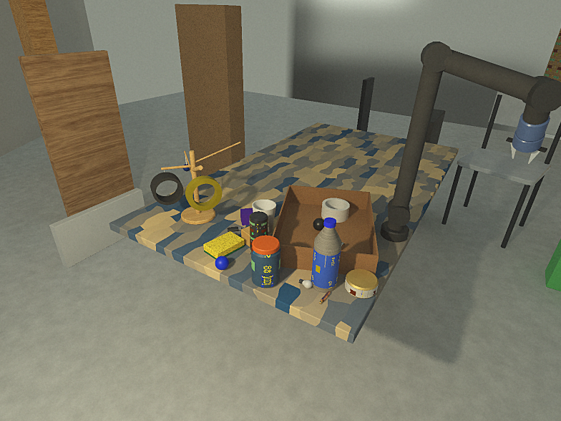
[INFO] pixel (293, 177)/the jar at (265, 261) closer to camera: the jar at (265, 261)
[INFO] distance from camera to the can at (361, 283): 92 cm
[INFO] nearer of pixel (332, 261) and pixel (283, 219): pixel (332, 261)
[INFO] pixel (109, 151) depth from viewpoint: 236 cm
[INFO] closest to lens, pixel (359, 389) or pixel (365, 248): pixel (365, 248)
[INFO] pixel (436, 216) z-depth: 254 cm
